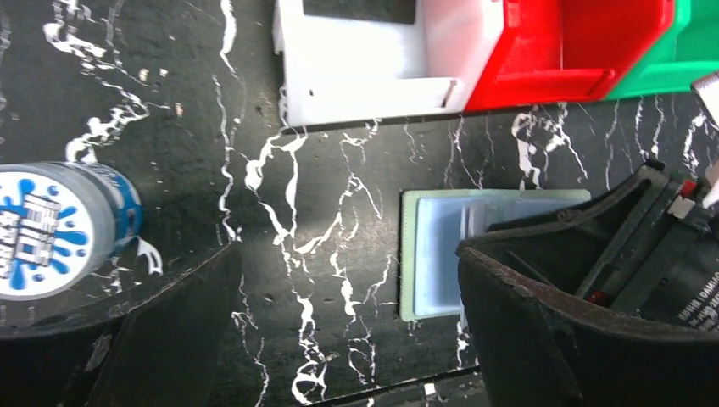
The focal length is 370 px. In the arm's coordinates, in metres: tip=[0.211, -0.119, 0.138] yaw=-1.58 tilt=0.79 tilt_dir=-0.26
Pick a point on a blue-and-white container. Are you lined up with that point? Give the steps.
Blue-and-white container: pixel (70, 208)
Spot straight below the gripper: (309, 211)
Gap right in the picture ~ -0.121 m
Gap up in the picture ~ 0.015 m
Picture right, in the arm's axes = (cos(yaw), sin(yaw)) = (cos(-1.58), sin(-1.58)) = (-0.009, -1.000)
Picture up, in the arm's axes = (-sin(yaw), cos(yaw)) = (1.000, -0.009)
Move = gap right * picture right + gap up * picture up = -0.121 * (-0.009, -1.000) + 0.015 * (1.000, -0.009) = (0.016, 0.121) m
Target = tip + move = (0.211, -0.119) + (0.016, 0.121) = (0.227, 0.002) m
Length of the move = sqrt(0.016**2 + 0.121**2) = 0.122 m
Lined up (within 0.02 m)? 0.122 >= 0.02, so no
